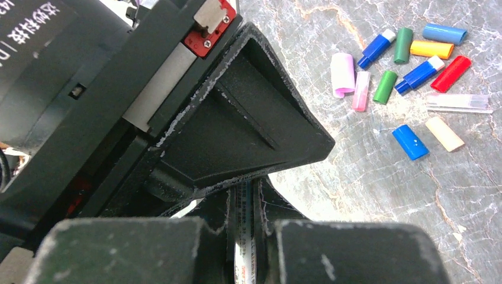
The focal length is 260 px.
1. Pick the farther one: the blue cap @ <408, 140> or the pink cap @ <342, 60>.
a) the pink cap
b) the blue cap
a)
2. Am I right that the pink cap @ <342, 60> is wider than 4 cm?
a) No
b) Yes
a)
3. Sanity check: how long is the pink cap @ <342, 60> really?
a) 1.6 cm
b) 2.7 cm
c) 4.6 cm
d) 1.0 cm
c)
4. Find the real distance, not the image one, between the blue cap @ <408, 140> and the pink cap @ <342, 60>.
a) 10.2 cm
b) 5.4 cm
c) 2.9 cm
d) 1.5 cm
a)
